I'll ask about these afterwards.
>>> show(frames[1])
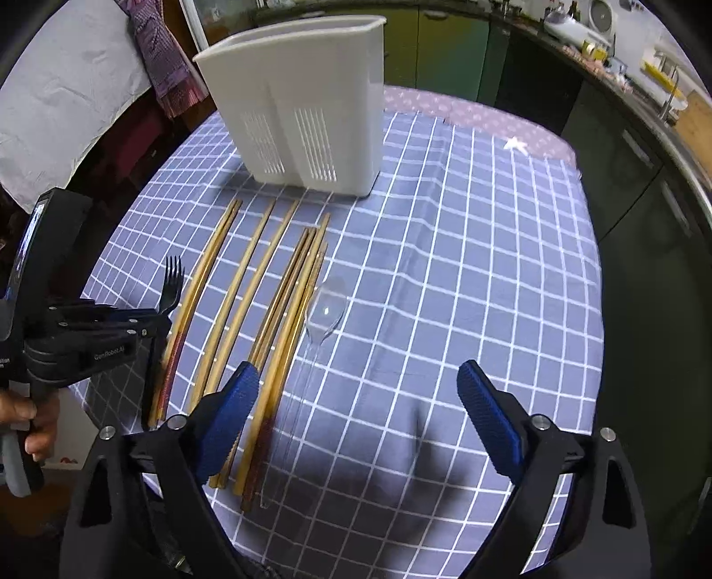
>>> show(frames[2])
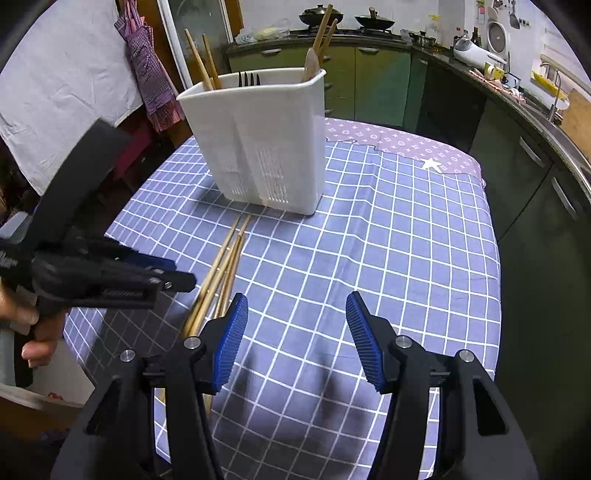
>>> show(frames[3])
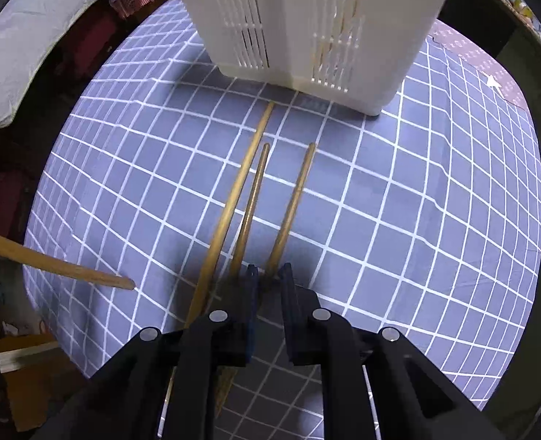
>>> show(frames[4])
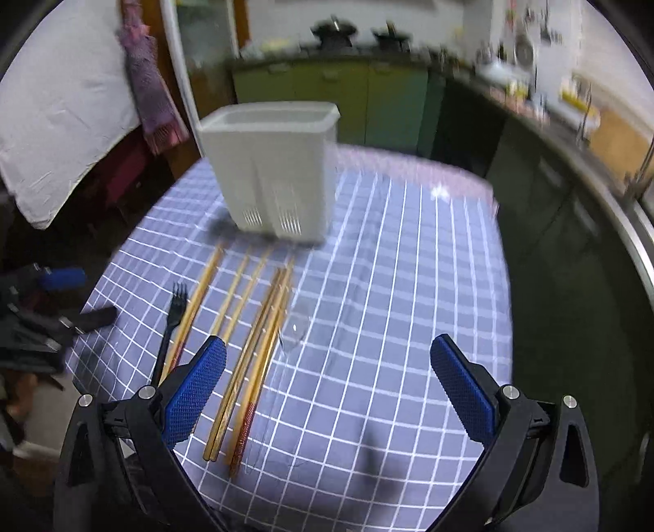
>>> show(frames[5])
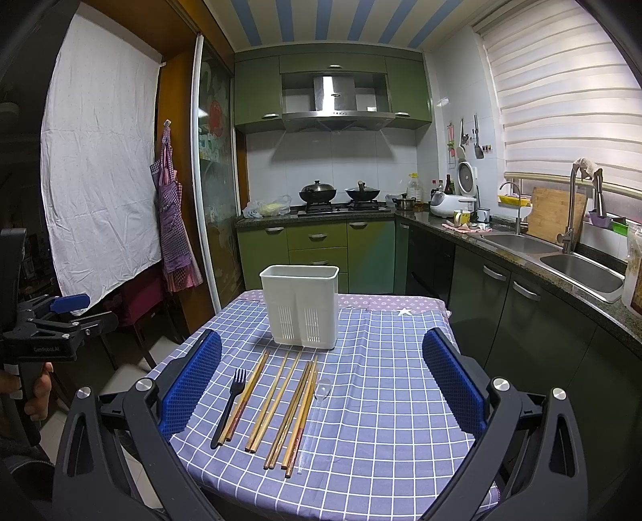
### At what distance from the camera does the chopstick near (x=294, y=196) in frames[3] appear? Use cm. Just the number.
13.6

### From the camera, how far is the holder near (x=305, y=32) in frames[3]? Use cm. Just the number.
8.6

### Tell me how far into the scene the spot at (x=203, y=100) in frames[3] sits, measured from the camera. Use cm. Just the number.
15.5

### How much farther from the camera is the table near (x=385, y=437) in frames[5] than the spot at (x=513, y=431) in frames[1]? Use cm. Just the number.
20.7

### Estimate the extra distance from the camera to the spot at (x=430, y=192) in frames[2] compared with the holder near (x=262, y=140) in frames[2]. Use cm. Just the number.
8.1

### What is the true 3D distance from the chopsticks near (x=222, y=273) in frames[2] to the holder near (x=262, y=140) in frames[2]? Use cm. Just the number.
14.3

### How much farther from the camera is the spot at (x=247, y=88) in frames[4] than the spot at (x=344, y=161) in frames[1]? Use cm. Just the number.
108.6

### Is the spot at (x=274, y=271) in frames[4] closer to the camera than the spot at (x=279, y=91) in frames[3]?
nope

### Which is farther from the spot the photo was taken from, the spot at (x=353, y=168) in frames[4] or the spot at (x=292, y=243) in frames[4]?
spot at (x=353, y=168) in frames[4]

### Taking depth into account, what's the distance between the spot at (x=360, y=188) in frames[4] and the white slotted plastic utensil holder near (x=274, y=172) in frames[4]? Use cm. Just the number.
18.6

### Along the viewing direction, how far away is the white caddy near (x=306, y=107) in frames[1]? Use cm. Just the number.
16.2

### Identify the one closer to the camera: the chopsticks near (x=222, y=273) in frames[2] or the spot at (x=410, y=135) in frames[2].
chopsticks near (x=222, y=273) in frames[2]

